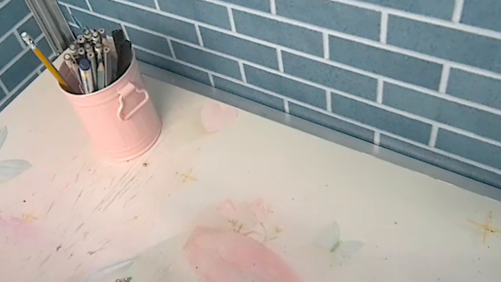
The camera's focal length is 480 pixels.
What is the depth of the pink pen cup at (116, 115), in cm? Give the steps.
Actual size ≈ 8.3 cm
Edges: (87, 131), (150, 99)
Size in pixels = sqrt((150 - 87)^2 + (131 - 99)^2) = 71 px
Distance = focal length * actual size / size in pixels = 480 * 8.3 / 71 = 56.1 cm
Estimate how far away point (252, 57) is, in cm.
60.7
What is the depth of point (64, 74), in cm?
56.6
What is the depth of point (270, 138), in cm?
60.4
